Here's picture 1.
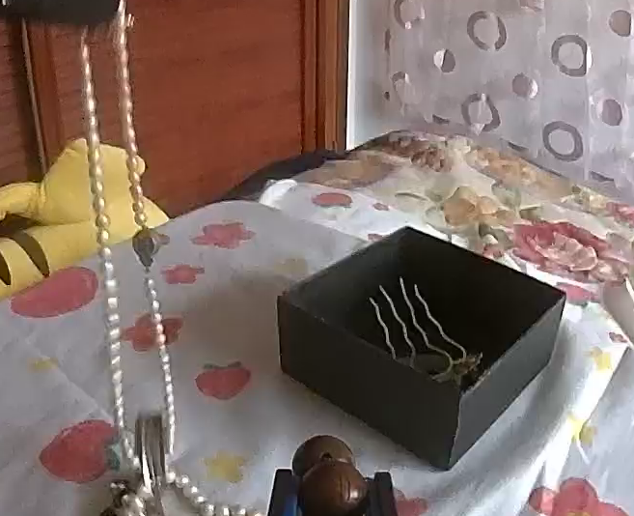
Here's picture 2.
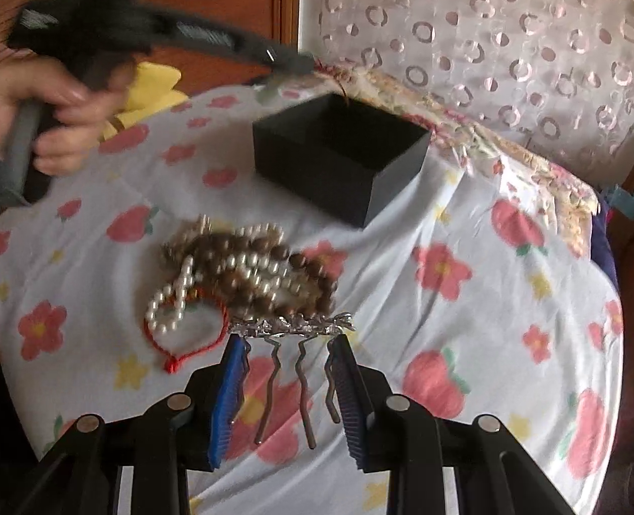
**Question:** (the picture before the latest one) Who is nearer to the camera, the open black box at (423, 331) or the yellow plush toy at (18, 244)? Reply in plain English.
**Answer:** For the open black box at (423, 331) versus the yellow plush toy at (18, 244), closer to the camera is the open black box.

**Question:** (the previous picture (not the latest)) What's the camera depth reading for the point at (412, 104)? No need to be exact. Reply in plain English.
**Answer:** In camera coordinates, the point at (412, 104) has a depth of 2.3 m.

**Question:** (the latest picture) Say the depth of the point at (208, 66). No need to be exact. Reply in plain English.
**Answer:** The camera is separated from the point at (208, 66) by 0.9 m.

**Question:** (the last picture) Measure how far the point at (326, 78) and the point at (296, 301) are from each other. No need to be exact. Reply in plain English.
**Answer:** The actual distance between the point at (326, 78) and the point at (296, 301) is close to 1.2 m.

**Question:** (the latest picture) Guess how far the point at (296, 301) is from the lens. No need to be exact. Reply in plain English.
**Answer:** Relative to the camera, the point at (296, 301) sits at a depth of 0.2 m.

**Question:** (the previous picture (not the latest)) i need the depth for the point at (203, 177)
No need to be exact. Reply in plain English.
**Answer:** The depth of the point at (203, 177) is 1.2 m.

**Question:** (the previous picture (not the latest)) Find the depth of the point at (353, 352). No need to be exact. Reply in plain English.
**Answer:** The z-distance from the camera to the point at (353, 352) is 0.3 m.

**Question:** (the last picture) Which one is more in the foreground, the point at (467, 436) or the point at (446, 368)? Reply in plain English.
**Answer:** Of the point at (467, 436) and the point at (446, 368), nearest the camera position is the point at (467, 436).

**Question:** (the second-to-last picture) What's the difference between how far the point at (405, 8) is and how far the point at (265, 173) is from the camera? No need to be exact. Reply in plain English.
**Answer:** Taking the point at (265, 173) as the reference, the point at (405, 8) is farther away by 0.8 m.

